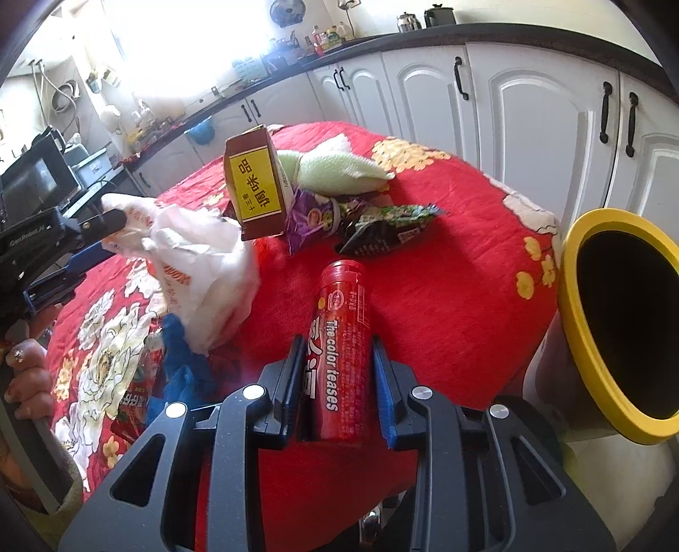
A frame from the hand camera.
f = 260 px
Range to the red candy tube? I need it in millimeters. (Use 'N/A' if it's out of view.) 100 mm.
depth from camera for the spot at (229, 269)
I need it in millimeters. 128 mm.
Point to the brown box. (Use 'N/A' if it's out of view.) (255, 187)
